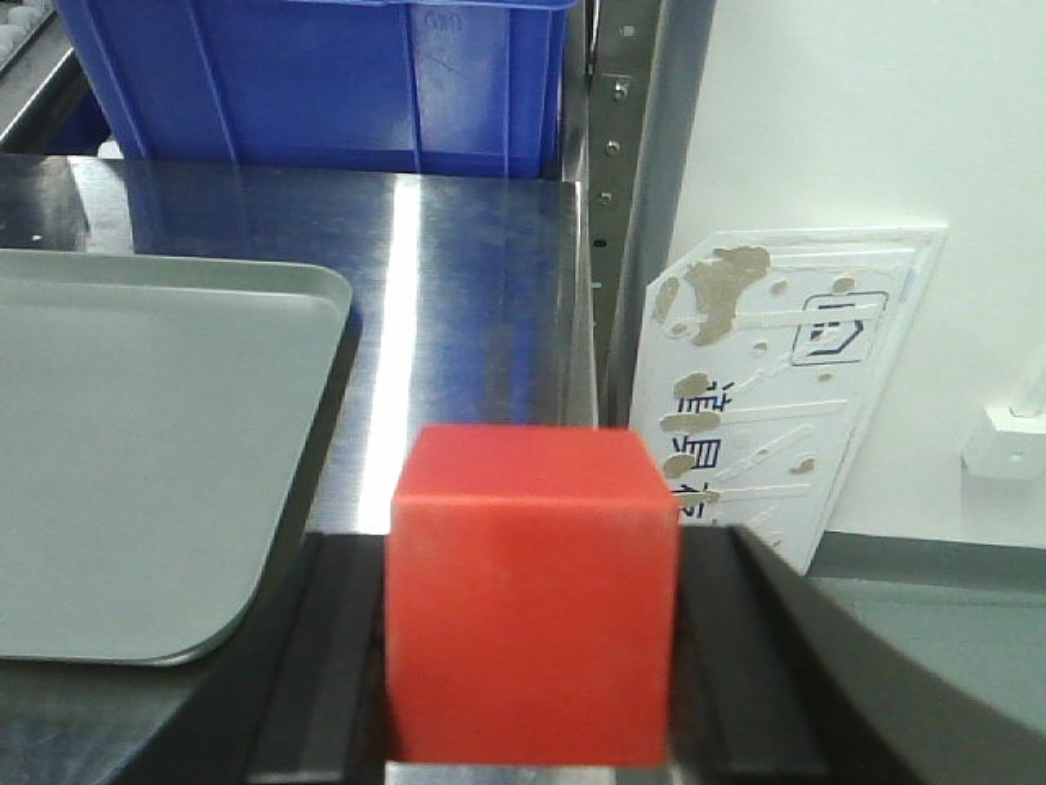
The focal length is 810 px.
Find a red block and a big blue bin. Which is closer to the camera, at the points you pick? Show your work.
Red block: pixel (531, 565), depth ~ 9.1 cm
Big blue bin: pixel (442, 89), depth ~ 53.6 cm
Compare the depths: 9.1 < 53.6
Closer to the camera: red block
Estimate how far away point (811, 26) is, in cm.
70.5
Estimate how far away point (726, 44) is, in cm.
71.4
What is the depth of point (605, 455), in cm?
10.9
